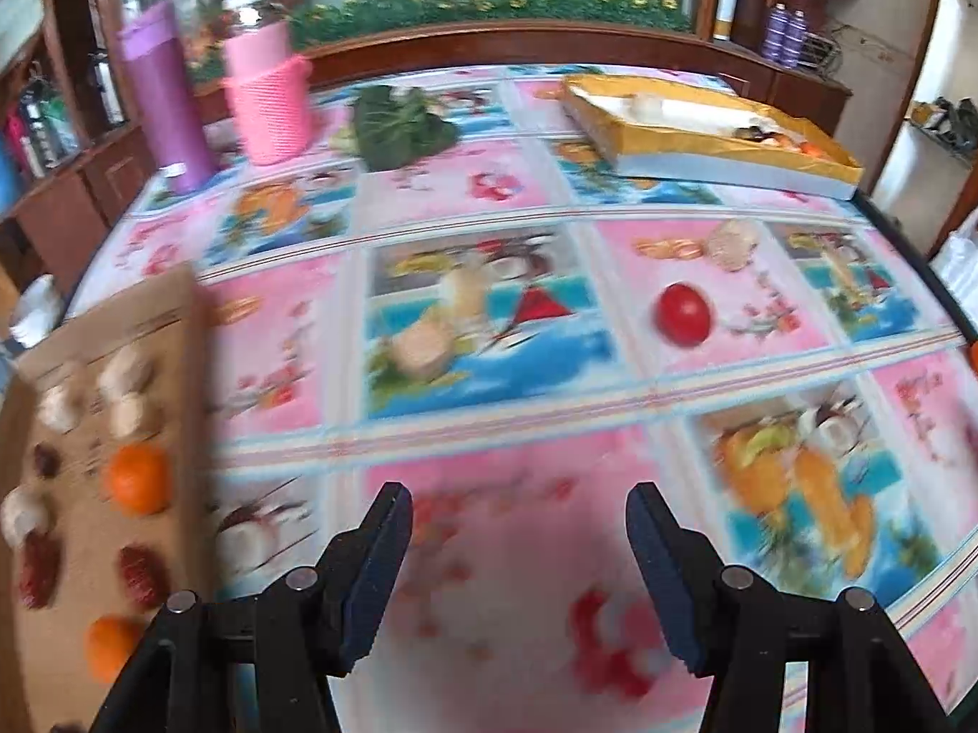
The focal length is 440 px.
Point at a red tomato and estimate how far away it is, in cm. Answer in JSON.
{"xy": [682, 312], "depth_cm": 20.5}
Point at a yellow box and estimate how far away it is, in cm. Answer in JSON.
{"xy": [709, 137], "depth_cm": 28.9}
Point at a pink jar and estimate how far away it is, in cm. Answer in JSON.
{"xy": [265, 91], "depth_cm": 29.4}
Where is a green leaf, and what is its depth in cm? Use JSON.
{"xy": [401, 123], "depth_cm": 32.8}
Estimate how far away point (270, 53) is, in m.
0.273
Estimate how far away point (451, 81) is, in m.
0.447
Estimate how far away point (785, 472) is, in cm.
17.7
